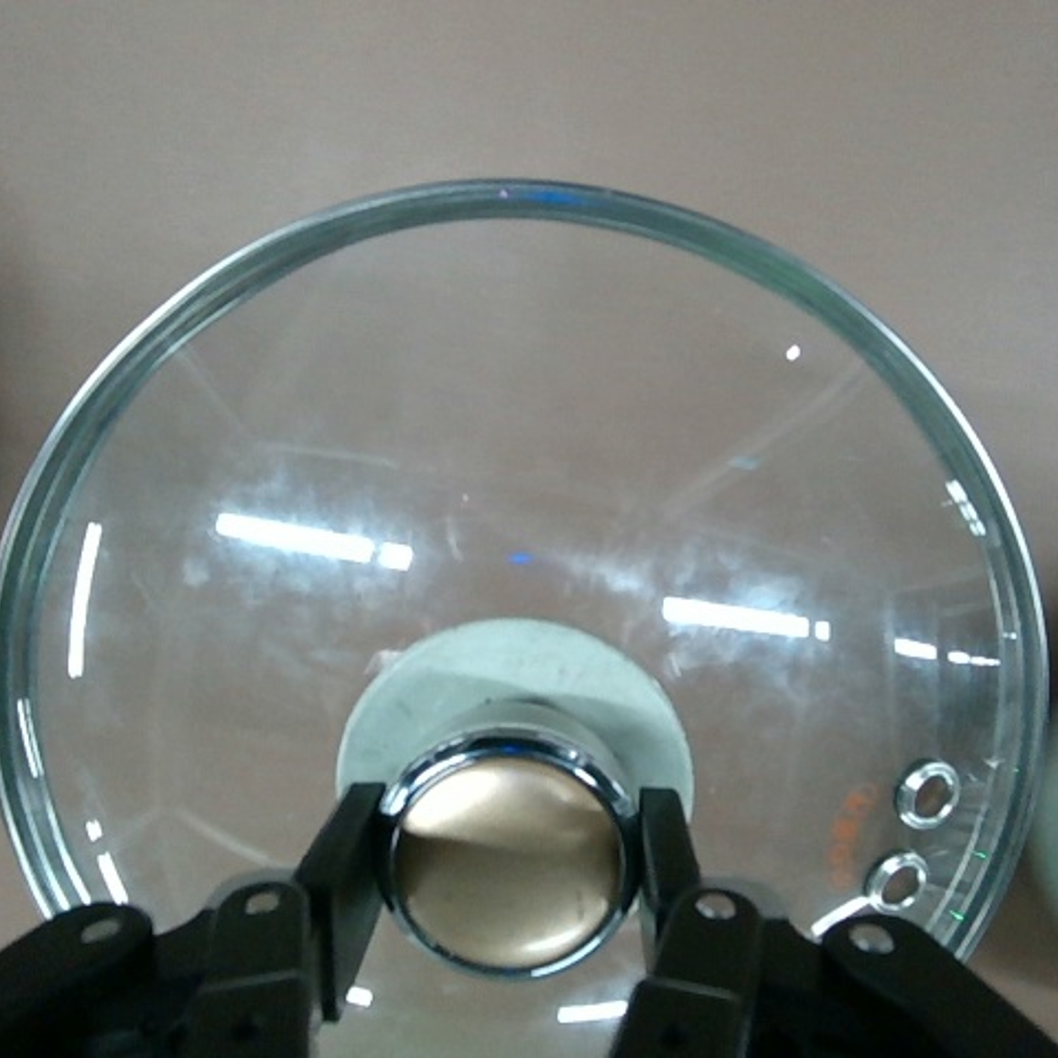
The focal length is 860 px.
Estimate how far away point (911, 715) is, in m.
0.215
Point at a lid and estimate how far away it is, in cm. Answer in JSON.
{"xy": [272, 523], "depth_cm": 21.9}
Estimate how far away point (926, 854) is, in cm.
20.6
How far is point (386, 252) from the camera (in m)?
0.337
